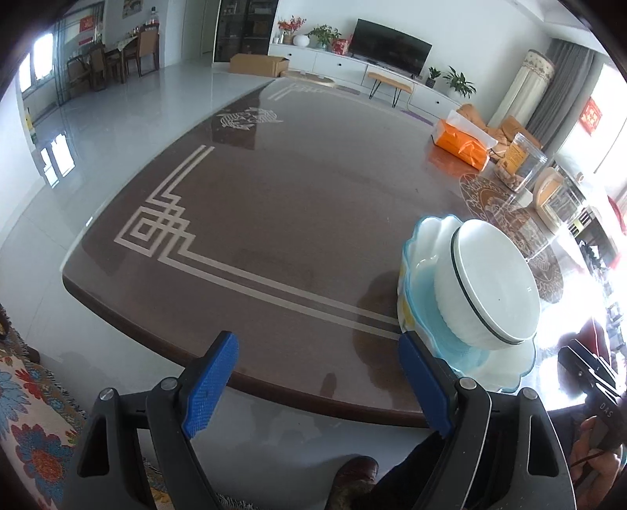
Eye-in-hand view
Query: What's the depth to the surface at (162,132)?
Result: Somewhere near 124.7 cm.
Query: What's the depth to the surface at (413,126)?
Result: Somewhere near 49.9 cm.
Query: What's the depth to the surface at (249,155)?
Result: Somewhere near 28.1 cm.
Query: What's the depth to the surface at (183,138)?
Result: Somewhere near 28.0 cm.
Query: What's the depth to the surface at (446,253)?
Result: Somewhere near 16.7 cm.
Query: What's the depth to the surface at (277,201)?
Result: Somewhere near 24.4 cm.
